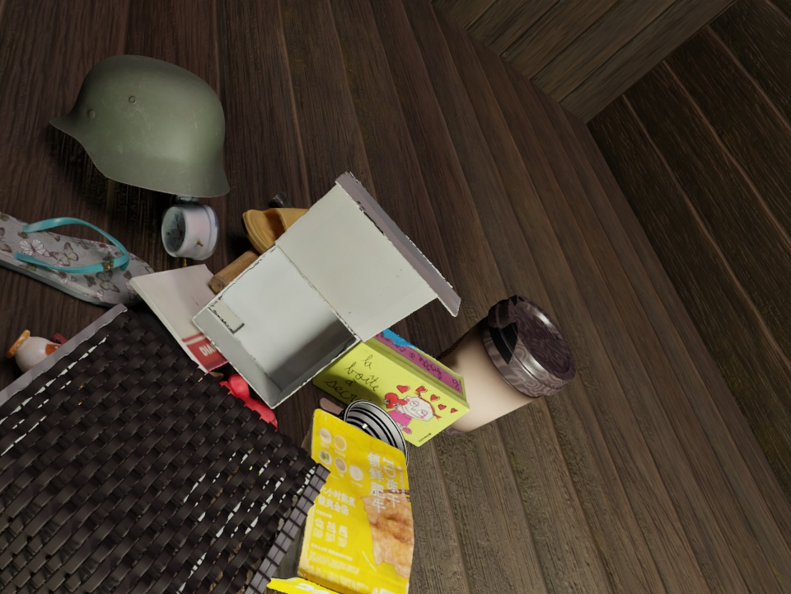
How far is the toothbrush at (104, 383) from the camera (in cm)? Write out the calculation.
Edges: (35, 376), (173, 376)
Actual size across the line of sight: about 16.2 cm
Size in pixels = 173 - 35 = 138 px
Focal length: about 760 px
Distance = focal length * actual size / size in pixels = 760 * 16.2 / 138 = 89.2 cm
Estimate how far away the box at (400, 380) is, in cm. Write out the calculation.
Edges: (346, 353), (454, 421)
Actual size across the line of sight: about 19.7 cm
Size in pixels = sqrt((454 - 346)^2 + (421 - 353)^2) = 128 px
Distance = focal length * actual size / size in pixels = 760 * 19.7 / 128 = 117.0 cm
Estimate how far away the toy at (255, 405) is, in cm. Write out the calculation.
Edges: (221, 380), (277, 428)
Actual size across the line of sight: about 9.5 cm
Size in pixels = sqrt((277 - 221)^2 + (428 - 380)^2) = 74 px
Distance = focal length * actual size / size in pixels = 760 * 9.5 / 74 = 97.6 cm
